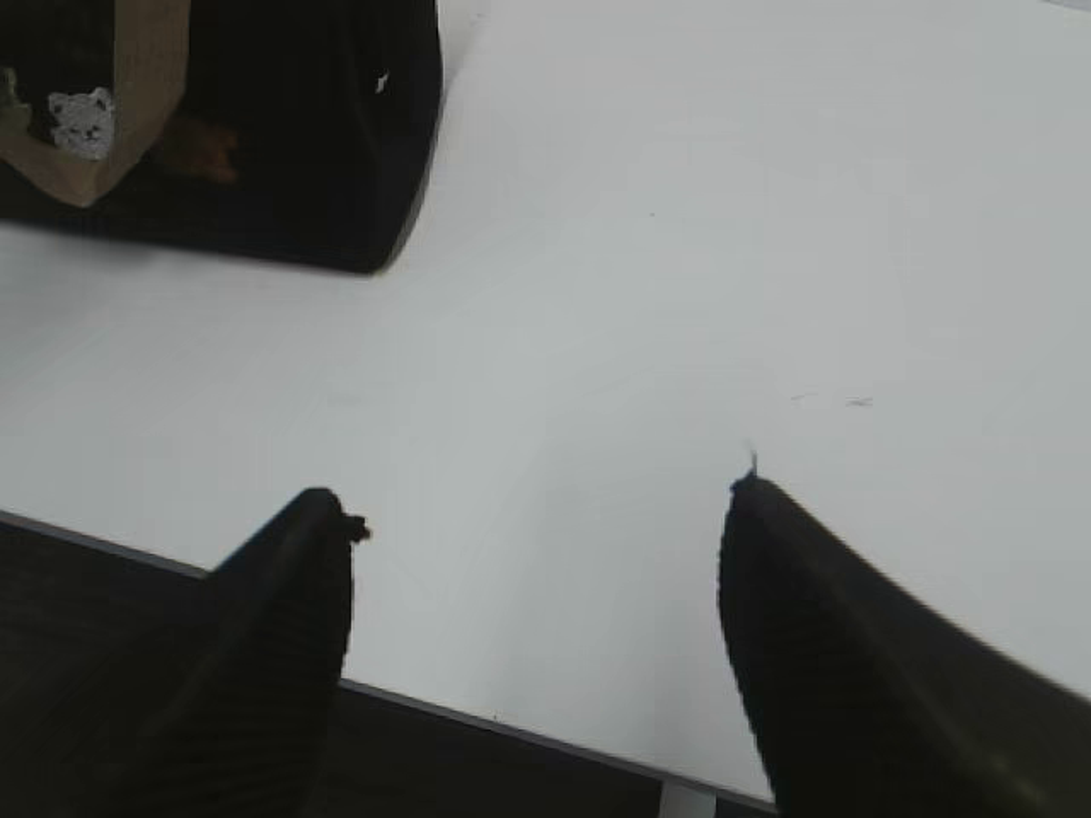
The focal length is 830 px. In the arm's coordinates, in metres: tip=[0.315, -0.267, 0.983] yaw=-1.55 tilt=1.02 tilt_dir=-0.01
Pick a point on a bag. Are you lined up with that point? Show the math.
Bag: pixel (92, 69)
Spot straight below the gripper: (500, 784)
Error right in the picture ≈ -0.169 m
Error up in the picture ≈ 0.249 m
Picture right, in the arm's axes = (cos(yaw), sin(yaw)) = (cos(-1.55), sin(-1.55)) = (0.021, -1.000)
Picture up, in the arm's axes = (-sin(yaw), cos(yaw)) = (1.000, 0.021)
Move = error right * picture right + error up * picture up = -0.169 * (0.021, -1.000) + 0.249 * (1.000, 0.021) = (0.245, 0.174) m
Target = tip + move = (0.315, -0.267) + (0.245, 0.174) = (0.560, -0.093) m
Length of the move = sqrt(0.245^2 + 0.174^2) = 0.301 m
Lined up (within 0.02 m)? 0.301 >= 0.02, so no
